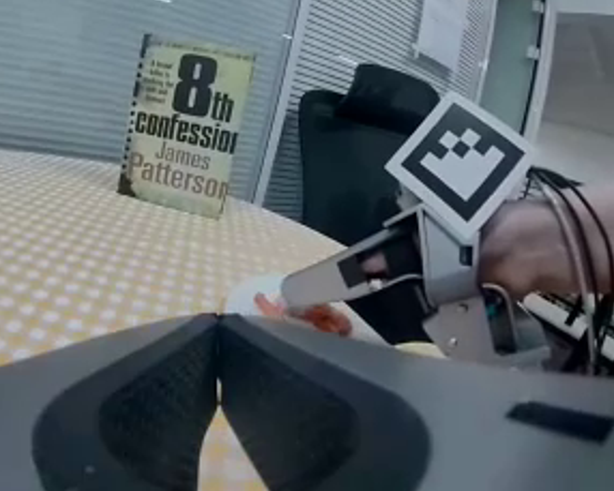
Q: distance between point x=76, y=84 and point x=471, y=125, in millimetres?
approximately 737 millimetres
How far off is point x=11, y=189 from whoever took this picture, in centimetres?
approximately 32 centimetres
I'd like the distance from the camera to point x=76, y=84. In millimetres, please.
approximately 523 millimetres
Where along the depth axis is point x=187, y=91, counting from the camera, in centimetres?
approximately 39 centimetres
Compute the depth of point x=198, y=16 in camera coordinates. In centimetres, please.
approximately 61 centimetres
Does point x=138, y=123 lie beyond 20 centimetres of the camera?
yep
